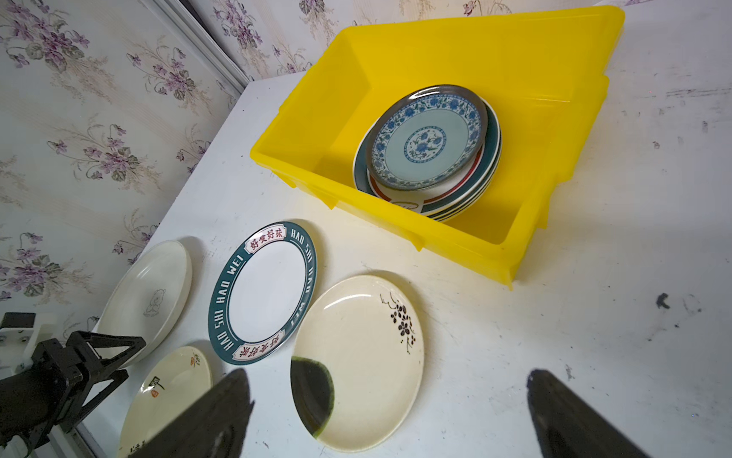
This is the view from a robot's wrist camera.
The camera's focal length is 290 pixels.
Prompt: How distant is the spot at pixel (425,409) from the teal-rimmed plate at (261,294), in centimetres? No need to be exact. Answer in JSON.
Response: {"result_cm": 26}

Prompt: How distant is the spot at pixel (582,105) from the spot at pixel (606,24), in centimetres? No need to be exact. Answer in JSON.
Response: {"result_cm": 9}

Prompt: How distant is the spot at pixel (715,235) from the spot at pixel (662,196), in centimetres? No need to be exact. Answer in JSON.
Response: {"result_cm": 4}

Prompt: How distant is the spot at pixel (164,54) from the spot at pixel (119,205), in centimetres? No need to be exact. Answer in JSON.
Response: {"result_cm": 33}

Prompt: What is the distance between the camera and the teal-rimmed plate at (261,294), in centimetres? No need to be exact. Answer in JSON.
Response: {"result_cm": 41}

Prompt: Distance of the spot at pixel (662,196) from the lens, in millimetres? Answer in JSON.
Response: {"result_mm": 235}

